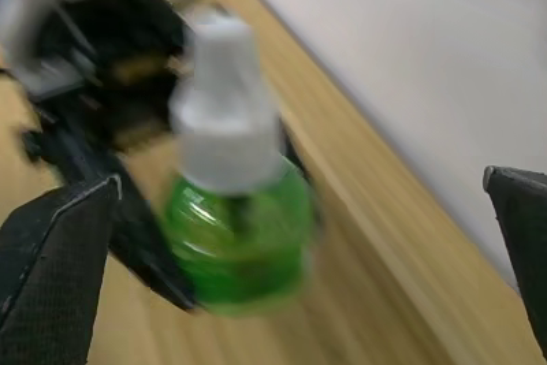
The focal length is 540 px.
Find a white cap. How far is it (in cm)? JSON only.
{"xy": [224, 112], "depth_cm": 13.3}
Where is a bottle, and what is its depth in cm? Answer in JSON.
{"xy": [239, 216], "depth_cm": 14.4}
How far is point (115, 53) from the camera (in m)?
0.168
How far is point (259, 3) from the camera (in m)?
0.556
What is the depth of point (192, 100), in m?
0.134
